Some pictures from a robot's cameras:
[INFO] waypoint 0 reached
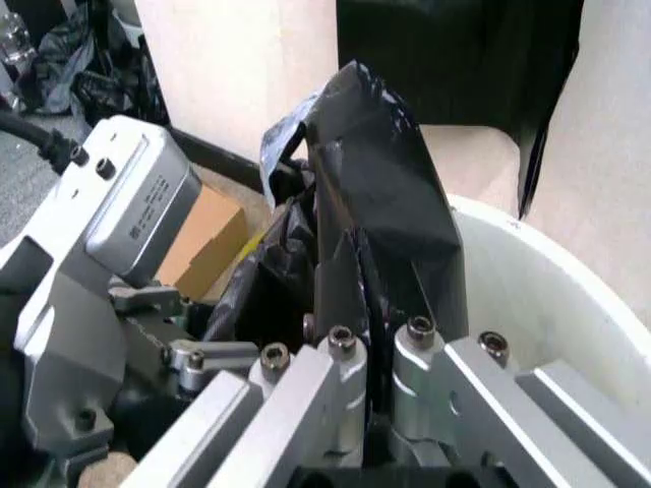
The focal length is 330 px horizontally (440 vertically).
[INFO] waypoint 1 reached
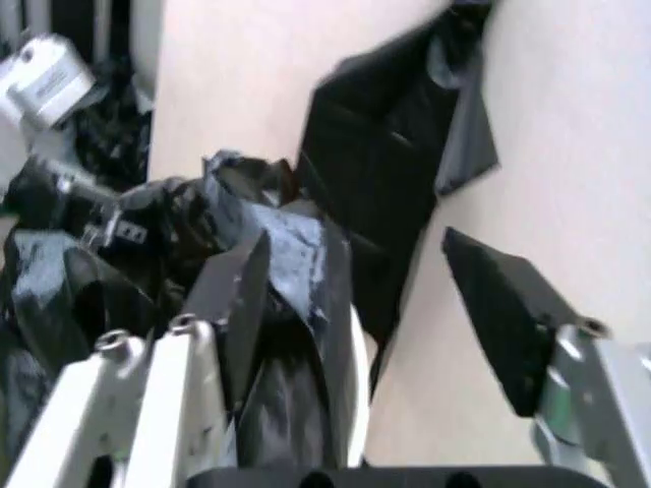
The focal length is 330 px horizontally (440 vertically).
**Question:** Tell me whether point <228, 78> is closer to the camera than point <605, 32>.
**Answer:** no

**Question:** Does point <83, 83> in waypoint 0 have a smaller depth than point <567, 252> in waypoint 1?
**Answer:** no

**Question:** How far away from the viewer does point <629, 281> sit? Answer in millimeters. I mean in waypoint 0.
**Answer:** ~360 mm

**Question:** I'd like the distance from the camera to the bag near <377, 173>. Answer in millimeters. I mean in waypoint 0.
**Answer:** ~137 mm

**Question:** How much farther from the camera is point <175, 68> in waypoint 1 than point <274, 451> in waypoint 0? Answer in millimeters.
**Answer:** 616 mm

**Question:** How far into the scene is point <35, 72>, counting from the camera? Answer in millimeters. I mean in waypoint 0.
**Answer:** ~839 mm

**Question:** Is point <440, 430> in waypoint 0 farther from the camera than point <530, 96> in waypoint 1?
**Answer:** no

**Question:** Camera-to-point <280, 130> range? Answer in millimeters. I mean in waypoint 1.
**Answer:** ~557 mm

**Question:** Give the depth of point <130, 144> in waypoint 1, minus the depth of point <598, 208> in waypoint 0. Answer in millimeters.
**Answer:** 581 mm

